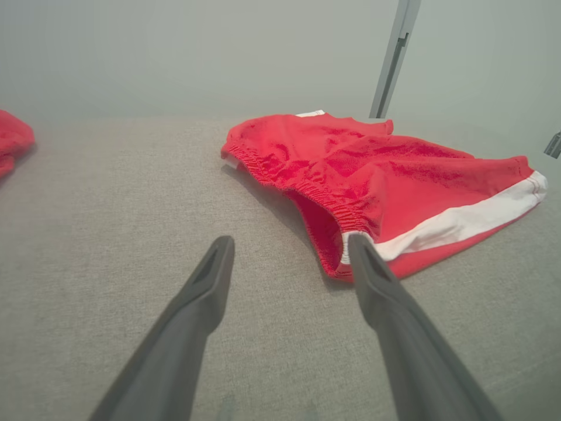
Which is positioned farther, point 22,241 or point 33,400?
point 22,241

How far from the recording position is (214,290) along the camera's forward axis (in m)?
0.08

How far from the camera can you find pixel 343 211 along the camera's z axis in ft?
0.63

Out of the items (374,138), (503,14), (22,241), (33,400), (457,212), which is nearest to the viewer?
(33,400)

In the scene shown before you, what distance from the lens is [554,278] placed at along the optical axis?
0.773 ft

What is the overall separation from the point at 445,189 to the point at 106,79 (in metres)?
0.72

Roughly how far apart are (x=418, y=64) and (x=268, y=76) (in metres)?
0.44

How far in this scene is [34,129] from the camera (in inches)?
14.08

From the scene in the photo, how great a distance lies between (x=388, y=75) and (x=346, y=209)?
786mm

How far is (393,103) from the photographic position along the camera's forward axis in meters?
0.88

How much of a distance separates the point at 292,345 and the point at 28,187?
0.26m

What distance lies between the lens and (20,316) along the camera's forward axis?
0.16 m

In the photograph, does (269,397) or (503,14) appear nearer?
(269,397)

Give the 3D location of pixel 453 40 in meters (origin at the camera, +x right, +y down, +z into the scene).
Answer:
(0.493, -0.488, 0.801)

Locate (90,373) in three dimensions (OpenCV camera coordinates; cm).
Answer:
(-9.9, 8.5, 14.7)

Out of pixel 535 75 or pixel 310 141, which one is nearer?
pixel 310 141

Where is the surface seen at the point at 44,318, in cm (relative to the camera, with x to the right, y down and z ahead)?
(-13.6, 6.2, 16.5)

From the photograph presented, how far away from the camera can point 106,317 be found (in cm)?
16.9

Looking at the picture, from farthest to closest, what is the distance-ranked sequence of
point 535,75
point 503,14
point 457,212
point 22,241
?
point 535,75
point 503,14
point 457,212
point 22,241

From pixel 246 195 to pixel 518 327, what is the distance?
0.24m

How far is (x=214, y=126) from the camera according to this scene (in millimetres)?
408

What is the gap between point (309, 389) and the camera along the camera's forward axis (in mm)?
153

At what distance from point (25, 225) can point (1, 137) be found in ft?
0.44
